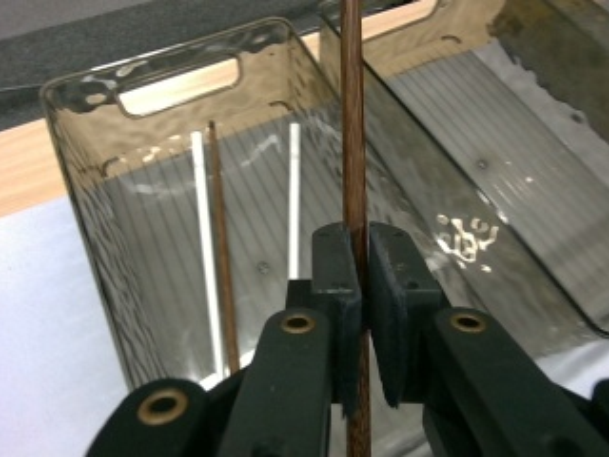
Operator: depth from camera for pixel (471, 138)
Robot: Looks like 321 millimetres.
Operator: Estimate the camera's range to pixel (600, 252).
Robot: Pixel (600, 252) sits about 278 millimetres away.
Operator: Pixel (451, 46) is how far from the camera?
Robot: The depth is 365 millimetres.
